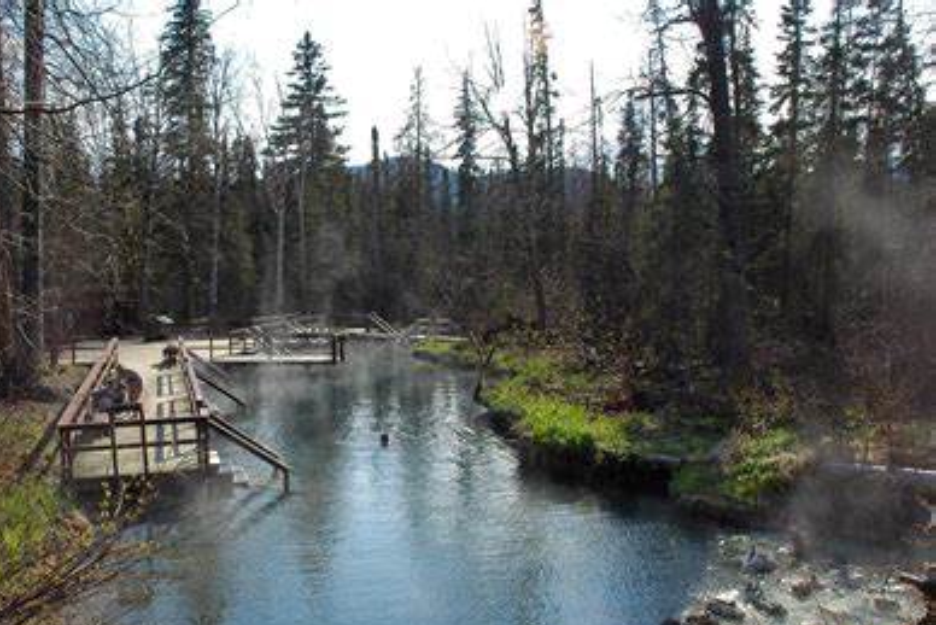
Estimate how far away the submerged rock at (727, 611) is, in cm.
890.6
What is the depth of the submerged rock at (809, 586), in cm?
935.5
